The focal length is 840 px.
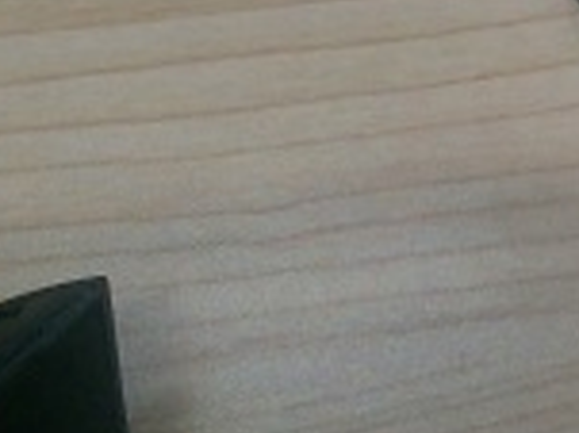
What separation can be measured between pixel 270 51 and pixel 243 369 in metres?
0.05

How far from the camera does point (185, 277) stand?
0.12 meters

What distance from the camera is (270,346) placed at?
0.355ft

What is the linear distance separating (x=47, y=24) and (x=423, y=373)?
3.17 inches

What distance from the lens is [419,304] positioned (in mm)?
107

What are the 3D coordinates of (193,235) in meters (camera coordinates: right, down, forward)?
(-0.012, 0.003, 0.118)

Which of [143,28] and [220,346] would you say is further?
[143,28]

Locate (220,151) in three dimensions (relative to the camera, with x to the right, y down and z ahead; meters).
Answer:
(-0.009, -0.009, 0.123)

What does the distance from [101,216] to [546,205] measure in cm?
6.1

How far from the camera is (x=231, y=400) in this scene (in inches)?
4.16

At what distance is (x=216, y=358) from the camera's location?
4.28 inches

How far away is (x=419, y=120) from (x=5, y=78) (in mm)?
62

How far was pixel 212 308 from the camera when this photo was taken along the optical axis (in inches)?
4.42

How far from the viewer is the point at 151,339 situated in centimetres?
11.2

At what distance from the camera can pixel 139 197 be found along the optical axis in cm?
12.2

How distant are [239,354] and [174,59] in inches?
1.92

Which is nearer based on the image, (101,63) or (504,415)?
(504,415)

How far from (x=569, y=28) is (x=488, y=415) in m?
0.06

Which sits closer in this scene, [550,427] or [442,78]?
[550,427]

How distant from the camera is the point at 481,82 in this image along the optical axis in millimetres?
122

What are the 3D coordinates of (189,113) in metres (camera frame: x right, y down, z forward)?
(-0.014, -0.015, 0.128)
